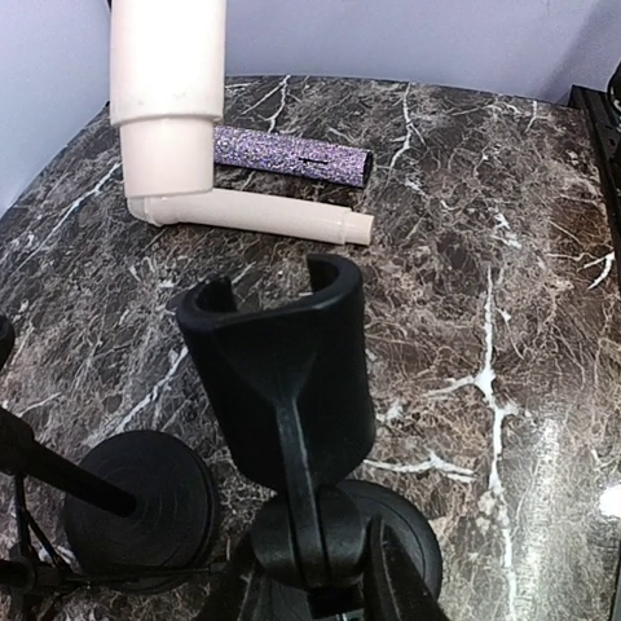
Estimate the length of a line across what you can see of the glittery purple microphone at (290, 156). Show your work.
Real span ≈ 3.5 cm
Endpoints: (288, 174), (294, 138)
Span in the image = √((294 - 288)² + (174 - 138)²) = 36 px
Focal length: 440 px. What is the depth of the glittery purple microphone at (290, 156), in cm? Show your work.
Depth = focal length · real span / span in the image = 440 · 3.5 / 36 = 42.8 cm
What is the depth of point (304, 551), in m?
0.074
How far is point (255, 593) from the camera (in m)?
0.064
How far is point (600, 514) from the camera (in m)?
0.217
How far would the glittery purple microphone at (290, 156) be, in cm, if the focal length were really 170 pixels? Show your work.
Depth = focal length · real span / span in the image = 170 · 3.5 / 36 = 16.5 cm
